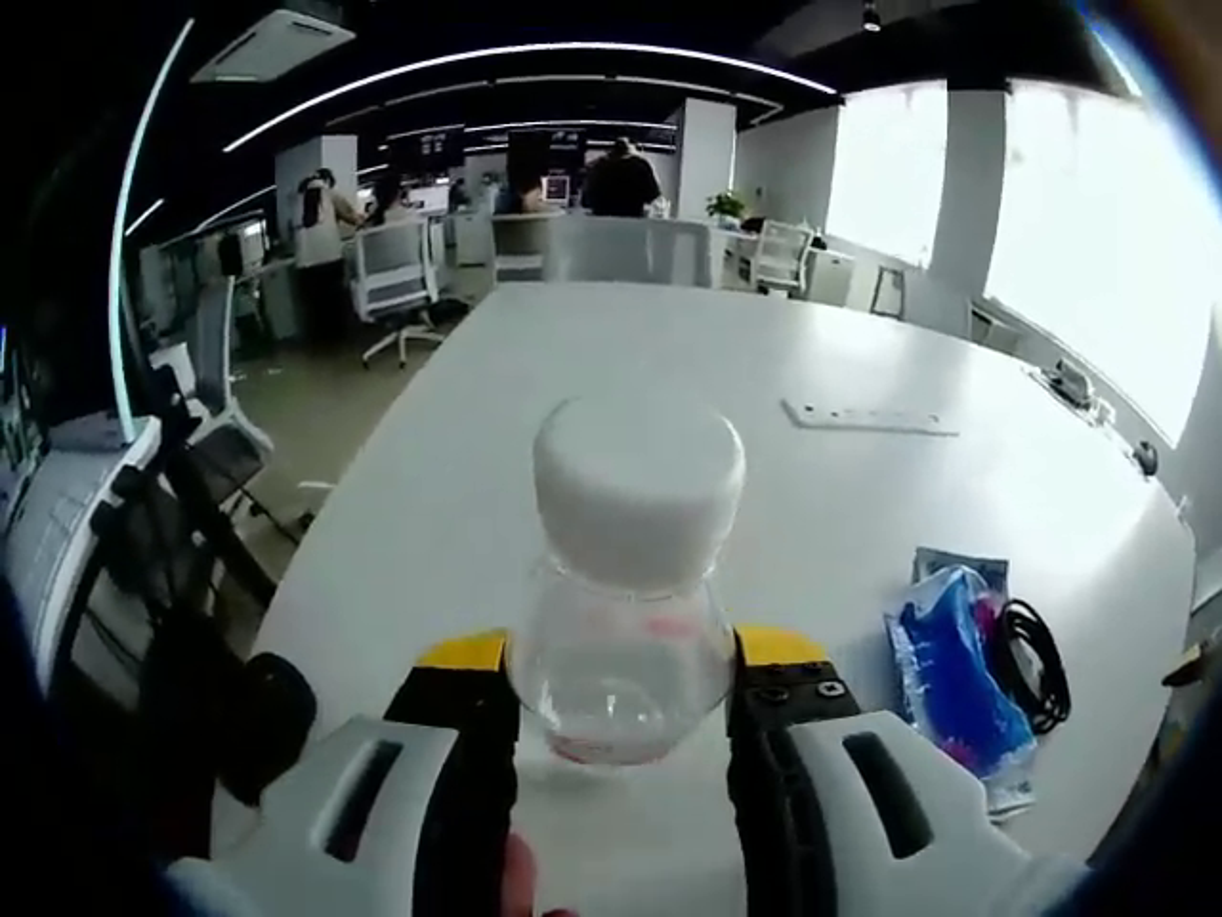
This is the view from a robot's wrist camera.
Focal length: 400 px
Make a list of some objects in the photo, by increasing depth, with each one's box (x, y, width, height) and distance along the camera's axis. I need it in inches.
white power strip: [781, 397, 178, 40]; 16.5 in
office chair: [544, 214, 168, 74]; 34.7 in
office chair: [351, 220, 94, 149]; 76.6 in
office chair: [491, 212, 80, 71]; 78.3 in
computer monitor: [544, 176, 27, 28]; 105.2 in
office chair: [741, 220, 74, 74]; 109.5 in
green potted plant: [706, 191, 41, 38]; 117.2 in

